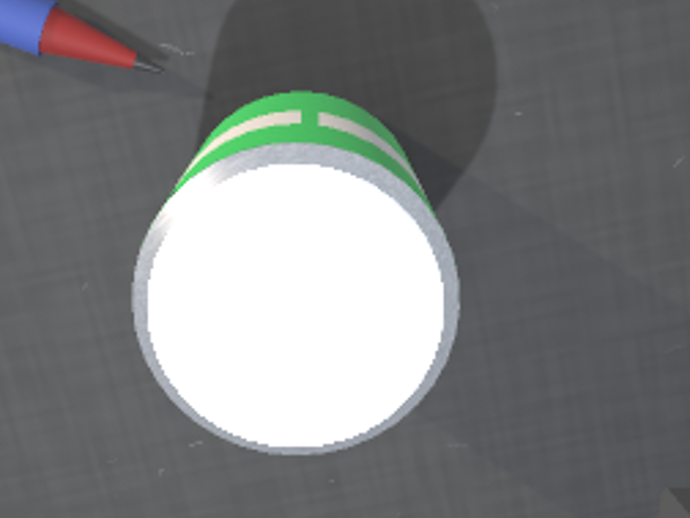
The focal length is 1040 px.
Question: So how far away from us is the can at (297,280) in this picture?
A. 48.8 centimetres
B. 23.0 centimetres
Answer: B

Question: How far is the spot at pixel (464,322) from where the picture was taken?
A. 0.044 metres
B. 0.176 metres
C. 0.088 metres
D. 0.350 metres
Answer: D

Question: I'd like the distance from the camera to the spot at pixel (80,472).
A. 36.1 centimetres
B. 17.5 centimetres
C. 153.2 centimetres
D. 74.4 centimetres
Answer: A

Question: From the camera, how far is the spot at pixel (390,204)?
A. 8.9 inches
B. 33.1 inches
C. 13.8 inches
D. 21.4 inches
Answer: A

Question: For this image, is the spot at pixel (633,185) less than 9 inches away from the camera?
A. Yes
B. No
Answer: B

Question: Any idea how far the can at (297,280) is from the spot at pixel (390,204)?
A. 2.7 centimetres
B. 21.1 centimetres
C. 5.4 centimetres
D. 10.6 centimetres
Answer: A

